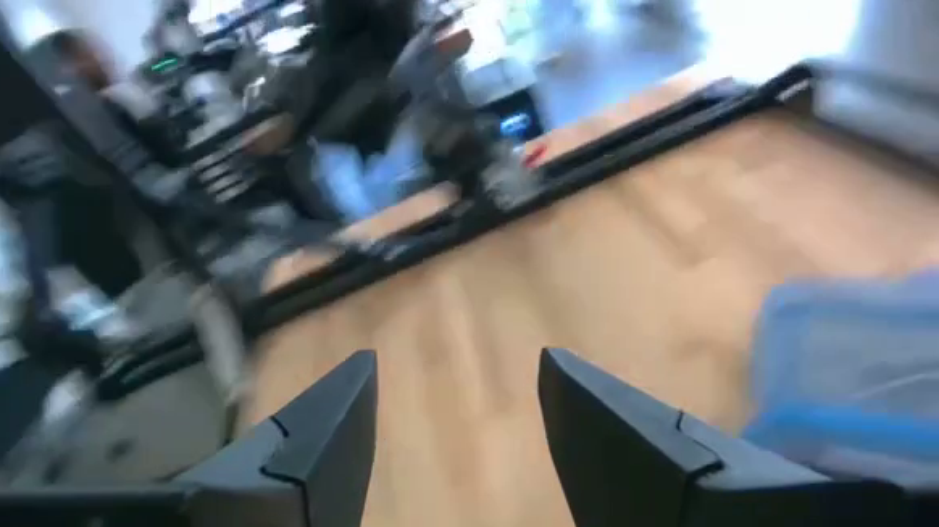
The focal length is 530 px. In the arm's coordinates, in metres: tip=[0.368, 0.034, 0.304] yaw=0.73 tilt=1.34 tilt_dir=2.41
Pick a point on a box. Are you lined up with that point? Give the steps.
Box: at (851, 371)
Where the gripper would land if lowered vertically: below the picture
Gap right in the picture ≈ 0.191 m
Gap up in the picture ≈ 0.202 m
Picture right, in the arm's axes = (cos(yaw), sin(yaw)) = (cos(0.73), sin(0.73)) = (0.745, 0.667)
Picture up, in the arm's axes = (-sin(yaw), cos(yaw)) = (-0.667, 0.745)
Move = gap right · picture right + gap up · picture up = 0.191 · (0.745, 0.667) + 0.202 · (-0.667, 0.745) = (0.008, 0.278) m
New position = tip + move = (0.368, 0.034) + (0.008, 0.278) = (0.376, 0.312) m
Length of the move = √(0.008² + 0.278²) = 0.278 m
Lined up (within 0.02 m)? 0.278 ≥ 0.02, so no
